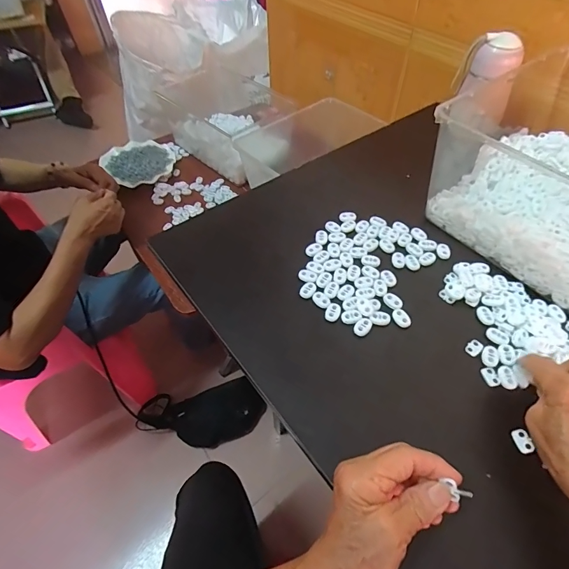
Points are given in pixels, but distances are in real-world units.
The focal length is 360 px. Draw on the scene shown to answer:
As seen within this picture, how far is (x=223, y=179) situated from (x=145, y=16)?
2.490 feet

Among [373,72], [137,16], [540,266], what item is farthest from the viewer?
[137,16]

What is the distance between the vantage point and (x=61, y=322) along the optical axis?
0.688 m

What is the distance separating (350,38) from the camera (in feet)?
2.575

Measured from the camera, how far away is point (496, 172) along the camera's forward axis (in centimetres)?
49.1

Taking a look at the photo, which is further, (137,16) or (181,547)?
(137,16)

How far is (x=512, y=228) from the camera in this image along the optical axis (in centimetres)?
41.4

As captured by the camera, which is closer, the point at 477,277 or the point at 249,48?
the point at 477,277

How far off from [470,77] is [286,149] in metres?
0.444

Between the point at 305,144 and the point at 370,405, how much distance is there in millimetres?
722

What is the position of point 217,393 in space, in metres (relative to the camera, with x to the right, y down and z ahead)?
(-0.187, 0.307, 1.025)

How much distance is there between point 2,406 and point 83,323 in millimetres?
366

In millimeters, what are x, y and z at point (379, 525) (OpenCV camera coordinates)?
(60, 154, 233)

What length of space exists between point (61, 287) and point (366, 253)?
0.556 metres

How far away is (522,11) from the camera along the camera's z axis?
0.535 metres

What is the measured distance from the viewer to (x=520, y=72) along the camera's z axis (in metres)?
0.533

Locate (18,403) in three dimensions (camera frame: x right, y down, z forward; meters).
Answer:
(-0.673, 0.302, 0.924)

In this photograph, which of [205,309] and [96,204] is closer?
[205,309]

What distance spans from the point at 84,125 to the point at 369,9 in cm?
208.9

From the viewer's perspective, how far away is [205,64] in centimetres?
111.7

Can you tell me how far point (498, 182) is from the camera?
1.594 ft

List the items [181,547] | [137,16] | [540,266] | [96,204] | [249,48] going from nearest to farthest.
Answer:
[540,266] < [181,547] < [96,204] < [137,16] < [249,48]

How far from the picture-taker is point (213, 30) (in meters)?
1.571
